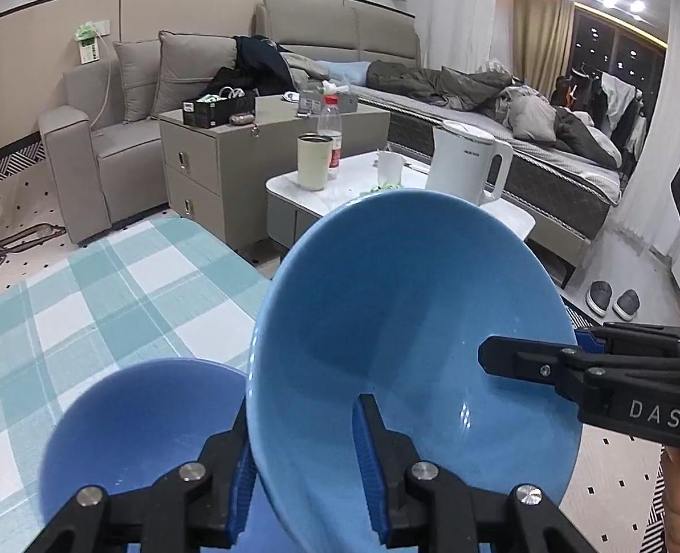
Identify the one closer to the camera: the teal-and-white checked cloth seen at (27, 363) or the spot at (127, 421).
spot at (127, 421)

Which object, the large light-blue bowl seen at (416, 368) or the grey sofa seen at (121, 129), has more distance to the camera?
grey sofa

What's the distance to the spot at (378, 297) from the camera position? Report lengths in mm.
174

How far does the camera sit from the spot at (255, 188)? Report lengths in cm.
95.3

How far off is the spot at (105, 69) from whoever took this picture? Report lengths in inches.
50.3

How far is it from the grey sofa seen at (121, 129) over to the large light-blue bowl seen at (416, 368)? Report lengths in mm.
1740

